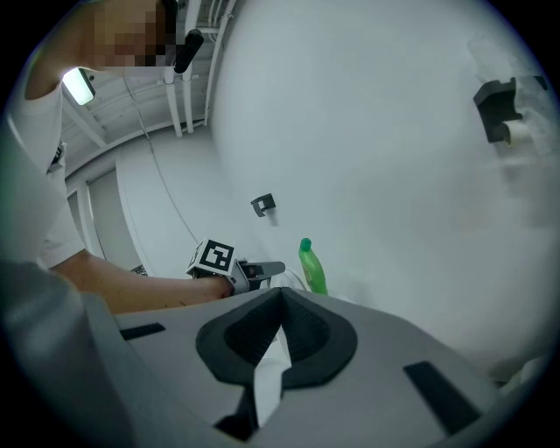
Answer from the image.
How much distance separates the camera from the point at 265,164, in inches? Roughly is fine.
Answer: Depth: 31in.
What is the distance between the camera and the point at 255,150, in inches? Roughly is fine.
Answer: Close to 33in.
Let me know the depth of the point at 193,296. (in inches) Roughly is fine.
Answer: It's 6in away.
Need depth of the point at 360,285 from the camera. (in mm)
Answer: I'd say 521mm.
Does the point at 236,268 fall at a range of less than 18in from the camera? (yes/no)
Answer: Yes
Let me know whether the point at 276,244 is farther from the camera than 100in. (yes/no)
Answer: No
